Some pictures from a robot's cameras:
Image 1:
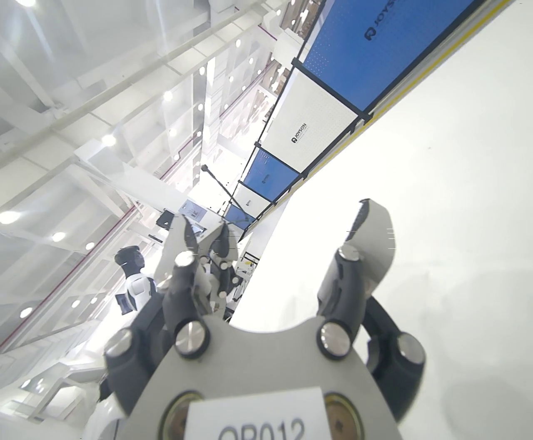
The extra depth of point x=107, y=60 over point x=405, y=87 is 2.5 meters.
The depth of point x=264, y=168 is 3.5 meters.
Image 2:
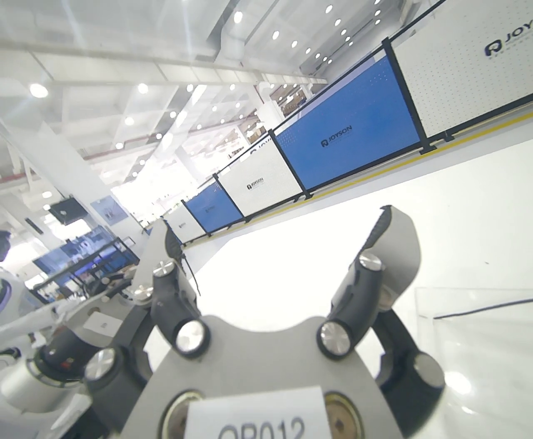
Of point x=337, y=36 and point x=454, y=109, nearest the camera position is point x=454, y=109.
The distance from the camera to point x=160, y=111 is 6.0 meters.
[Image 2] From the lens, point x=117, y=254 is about 3.4 meters away.
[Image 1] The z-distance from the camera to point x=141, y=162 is 6.0 meters.
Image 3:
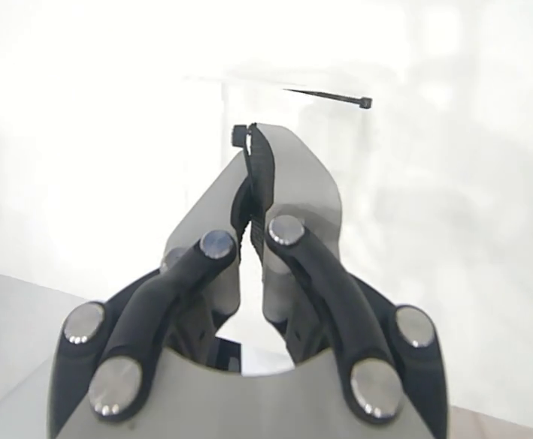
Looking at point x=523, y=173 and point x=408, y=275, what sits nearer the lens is point x=523, y=173.
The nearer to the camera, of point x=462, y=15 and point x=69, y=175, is point x=462, y=15.
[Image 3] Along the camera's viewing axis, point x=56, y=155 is 0.3 meters out.
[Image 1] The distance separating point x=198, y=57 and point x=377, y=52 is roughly 5.7 meters.
